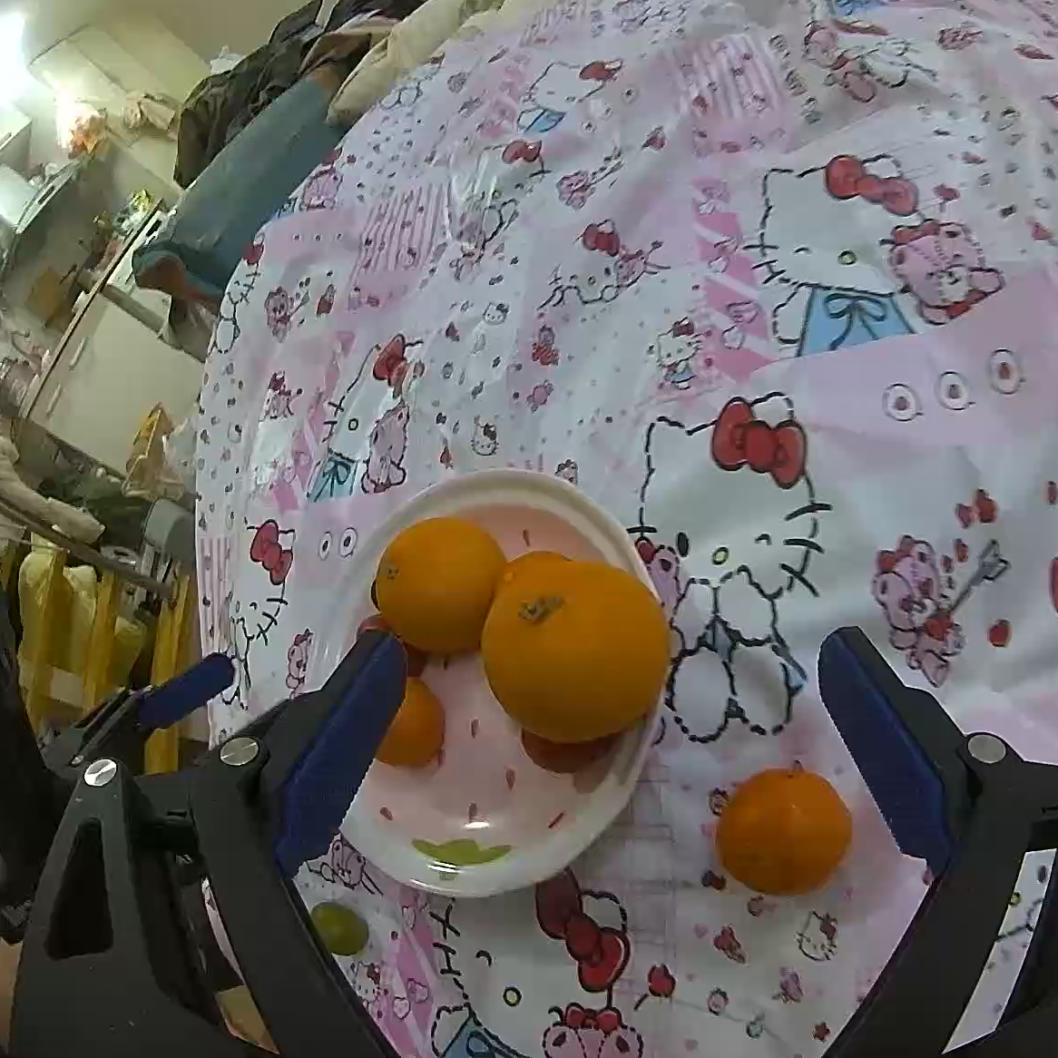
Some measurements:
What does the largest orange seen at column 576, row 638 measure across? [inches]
2.3in
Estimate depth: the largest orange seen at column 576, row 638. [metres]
0.157m
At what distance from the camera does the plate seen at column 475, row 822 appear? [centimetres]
20.6cm
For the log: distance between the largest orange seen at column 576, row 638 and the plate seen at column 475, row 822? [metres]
0.124m
